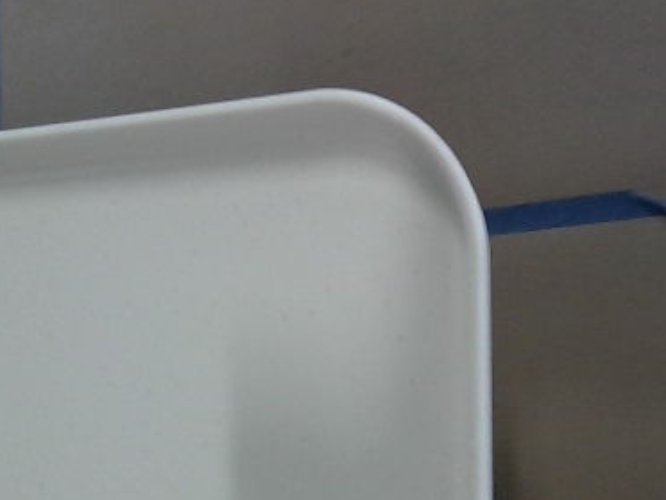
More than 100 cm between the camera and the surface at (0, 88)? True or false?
false
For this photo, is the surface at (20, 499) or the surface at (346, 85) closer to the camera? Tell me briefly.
The surface at (20, 499).
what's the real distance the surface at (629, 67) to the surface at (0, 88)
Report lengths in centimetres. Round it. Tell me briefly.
Roughly 32 cm.
